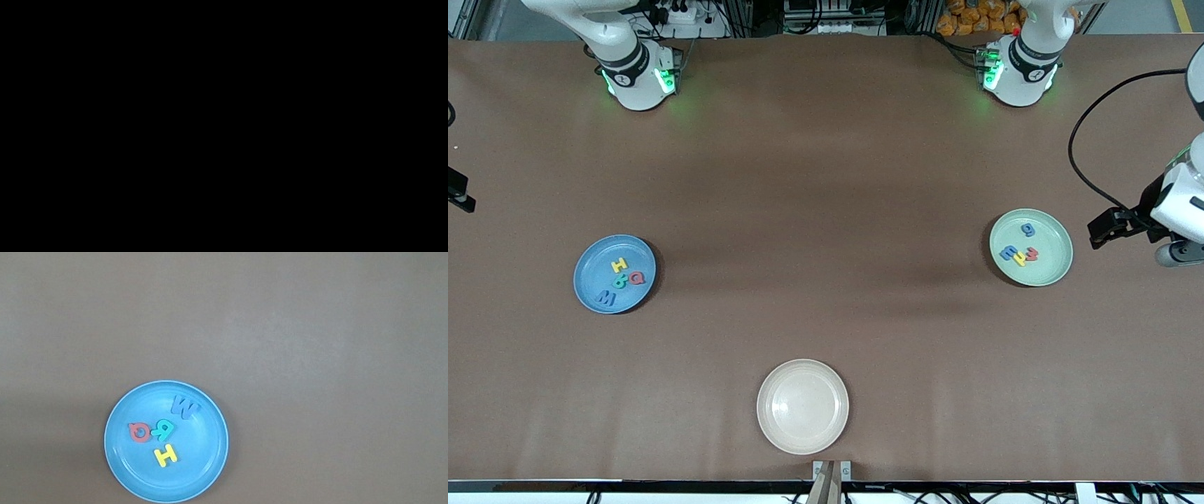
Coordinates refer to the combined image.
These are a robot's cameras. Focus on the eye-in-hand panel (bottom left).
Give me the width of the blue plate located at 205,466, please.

0.197 m.

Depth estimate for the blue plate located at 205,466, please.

0.601 m.

